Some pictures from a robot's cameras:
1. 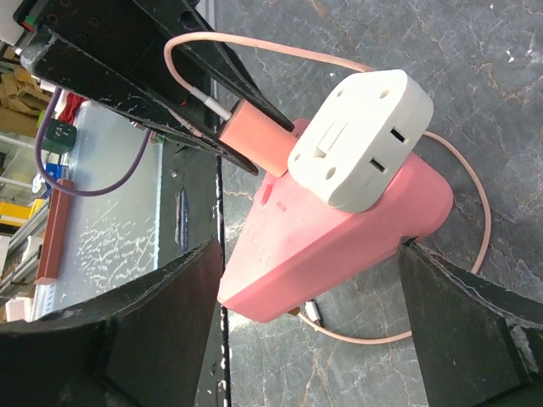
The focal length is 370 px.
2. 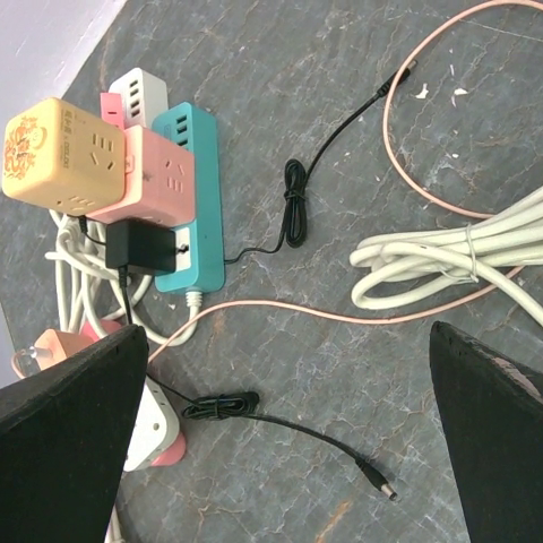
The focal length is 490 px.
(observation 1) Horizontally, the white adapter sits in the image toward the right.
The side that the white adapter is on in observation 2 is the left.
